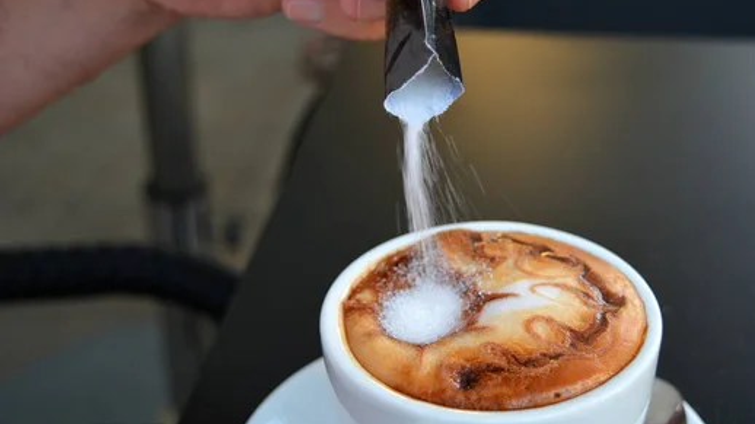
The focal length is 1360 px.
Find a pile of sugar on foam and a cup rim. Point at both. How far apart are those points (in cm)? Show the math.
Pile of sugar on foam: pixel (423, 312), depth: about 35.4 cm
Cup rim: pixel (480, 415), depth: about 31.5 cm
Gap across the image: about 2.5 cm
Depth gap = 35.4 - 31.5 = 3.9 cm
Total distance = sqrt(gap across the image^2 + depth gap^2) = sqrt(2.5^2 + 3.9^2) = 4.6 cm
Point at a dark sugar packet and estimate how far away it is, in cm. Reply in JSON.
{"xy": [420, 37], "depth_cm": 33.5}
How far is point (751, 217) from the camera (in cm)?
48.3
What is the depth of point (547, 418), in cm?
31.5
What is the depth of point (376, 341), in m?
0.34
